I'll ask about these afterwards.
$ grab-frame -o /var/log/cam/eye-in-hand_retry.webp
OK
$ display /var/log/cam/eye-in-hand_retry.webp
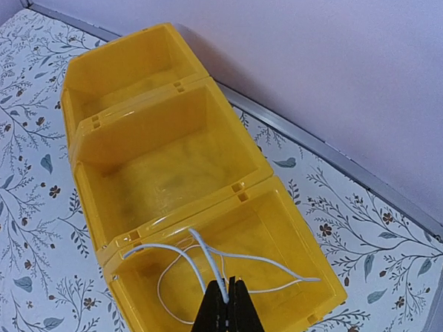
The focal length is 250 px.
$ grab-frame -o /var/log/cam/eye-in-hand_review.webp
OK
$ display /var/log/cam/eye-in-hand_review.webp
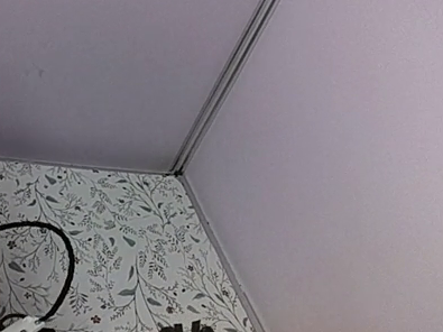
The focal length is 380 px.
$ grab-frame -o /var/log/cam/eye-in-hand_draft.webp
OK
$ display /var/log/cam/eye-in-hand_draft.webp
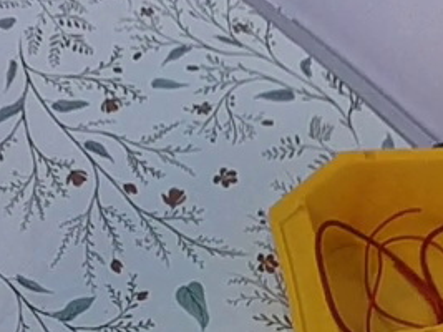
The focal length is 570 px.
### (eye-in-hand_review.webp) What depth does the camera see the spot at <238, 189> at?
About 35.2in.

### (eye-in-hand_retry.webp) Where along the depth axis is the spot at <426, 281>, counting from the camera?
The depth is 9.1in.

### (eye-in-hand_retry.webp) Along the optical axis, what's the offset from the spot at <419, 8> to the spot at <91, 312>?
3.5in behind.

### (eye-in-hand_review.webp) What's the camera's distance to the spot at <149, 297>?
27.2in, roughly.

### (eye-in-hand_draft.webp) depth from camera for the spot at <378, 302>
I'd estimate 13.4in.

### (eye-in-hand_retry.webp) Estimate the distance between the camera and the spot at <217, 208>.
That's 7.5in.

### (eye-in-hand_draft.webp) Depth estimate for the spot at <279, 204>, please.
Somewhere near 13.6in.

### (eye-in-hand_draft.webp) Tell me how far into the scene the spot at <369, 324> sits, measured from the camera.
12.9in.

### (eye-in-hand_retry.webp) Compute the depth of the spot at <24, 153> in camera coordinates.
It's 11.4in away.

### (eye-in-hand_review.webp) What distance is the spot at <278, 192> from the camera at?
The depth is 31.2in.

